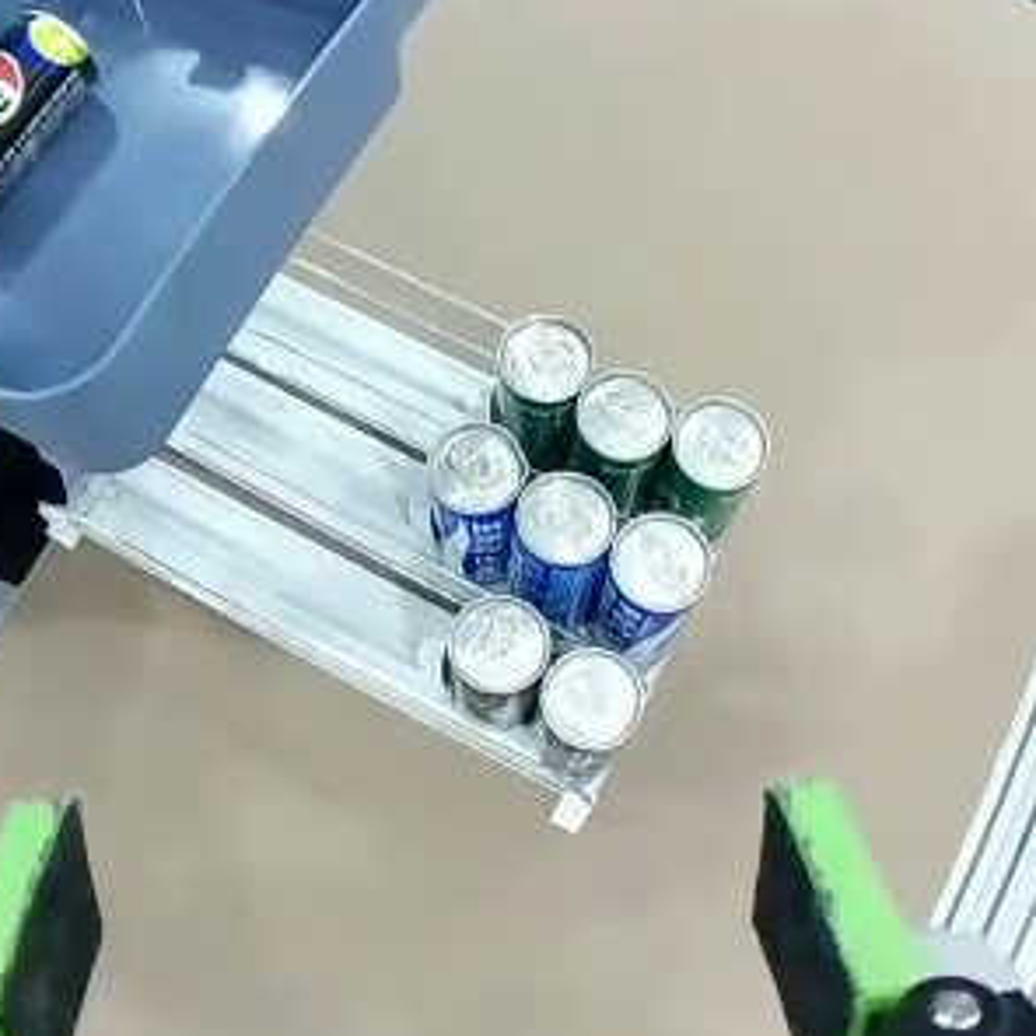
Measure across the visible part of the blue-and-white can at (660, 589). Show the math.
Actual span ≈ 4.6 cm
Opposite edges: (610, 567), (693, 604)
Apparent span = √((693 - 610)² + (604 - 567)²) = 91 px
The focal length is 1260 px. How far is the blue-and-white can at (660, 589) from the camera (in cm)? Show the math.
Depth = focal length × actual span / apparent span = 1260 × 4.6 / 91 = 63.7 cm
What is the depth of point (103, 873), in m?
0.703
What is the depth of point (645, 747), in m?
0.724
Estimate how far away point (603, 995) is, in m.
0.668
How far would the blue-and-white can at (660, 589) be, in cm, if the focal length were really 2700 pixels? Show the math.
Depth = focal length × actual span / apparent span = 2700 × 4.6 / 91 = 136.5 cm
